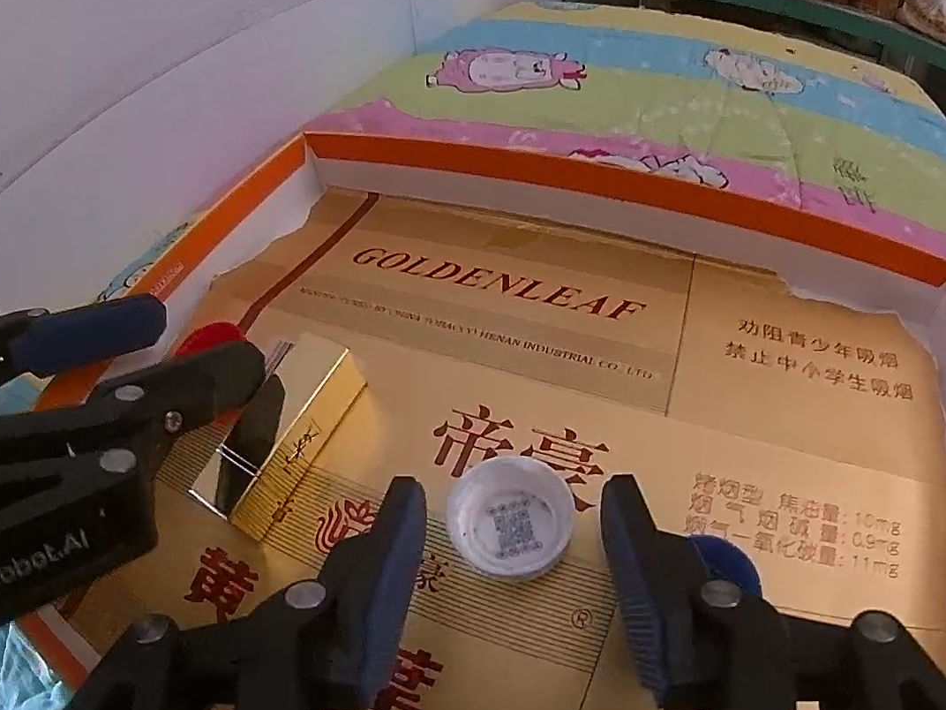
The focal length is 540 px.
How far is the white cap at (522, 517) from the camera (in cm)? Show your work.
Physical size ≈ 3.1 cm
Edges: (446, 517), (574, 517)
Size in pixels = 574 - 446 = 128 px
Depth = focal length · physical size / size in pixels = 540 · 3.1 / 128 = 13.1 cm
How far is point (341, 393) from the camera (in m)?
0.15
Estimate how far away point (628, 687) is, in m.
0.11
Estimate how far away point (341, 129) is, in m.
0.30
